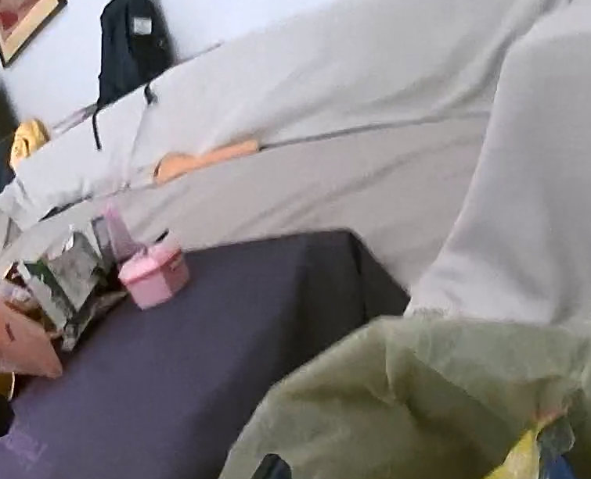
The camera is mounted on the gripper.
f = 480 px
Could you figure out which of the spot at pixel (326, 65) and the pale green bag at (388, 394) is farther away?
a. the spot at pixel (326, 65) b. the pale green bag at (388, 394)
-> a. the spot at pixel (326, 65)
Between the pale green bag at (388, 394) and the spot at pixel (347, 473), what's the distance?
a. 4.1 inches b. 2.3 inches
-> b. 2.3 inches
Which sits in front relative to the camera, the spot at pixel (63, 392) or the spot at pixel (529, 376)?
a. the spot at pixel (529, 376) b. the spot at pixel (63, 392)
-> a. the spot at pixel (529, 376)
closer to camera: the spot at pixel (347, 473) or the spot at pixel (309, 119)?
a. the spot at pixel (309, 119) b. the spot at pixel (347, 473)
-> b. the spot at pixel (347, 473)
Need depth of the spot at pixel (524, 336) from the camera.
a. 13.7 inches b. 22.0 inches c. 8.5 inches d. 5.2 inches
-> c. 8.5 inches
